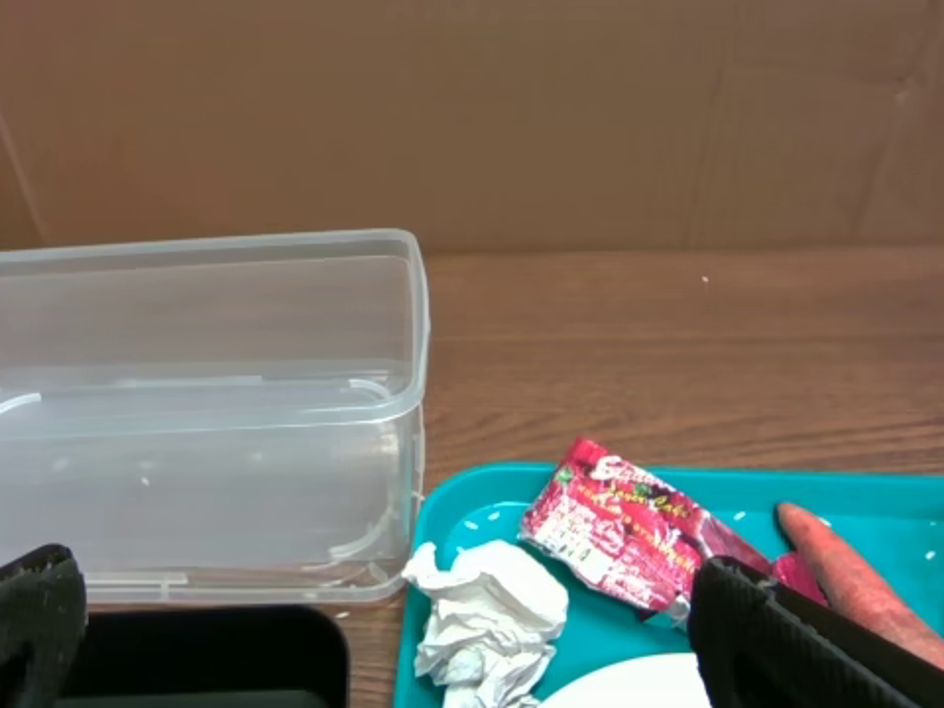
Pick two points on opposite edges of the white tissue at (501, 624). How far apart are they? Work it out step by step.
Actual span ≈ 5.1 cm
Edges: (427, 624), (563, 624)
Span in pixels = 563 − 427 = 136 px
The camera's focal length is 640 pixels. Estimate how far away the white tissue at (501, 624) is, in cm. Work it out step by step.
Distance from the camera = focal length × actual span ÷ span in pixels = 640 × 5.1 ÷ 136 = 24.0 cm
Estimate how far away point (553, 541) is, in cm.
28.6
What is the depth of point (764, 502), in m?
0.314
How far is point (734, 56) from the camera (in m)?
0.508
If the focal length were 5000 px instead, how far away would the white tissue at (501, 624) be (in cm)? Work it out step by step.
Distance from the camera = focal length × actual span ÷ span in pixels = 5000 × 5.1 ÷ 136 = 187.5 cm
